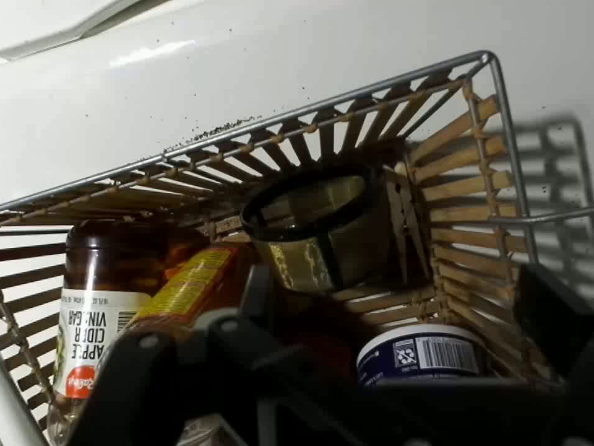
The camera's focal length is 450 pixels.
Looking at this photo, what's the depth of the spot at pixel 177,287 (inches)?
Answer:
10.5 in
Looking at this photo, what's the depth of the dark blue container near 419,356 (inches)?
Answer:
10.0 in
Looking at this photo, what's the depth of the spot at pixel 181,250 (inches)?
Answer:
13.1 in
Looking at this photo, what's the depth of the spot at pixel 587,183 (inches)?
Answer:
12.1 in
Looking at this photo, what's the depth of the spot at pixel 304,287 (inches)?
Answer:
10.1 in
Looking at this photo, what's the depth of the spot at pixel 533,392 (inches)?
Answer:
3.7 in
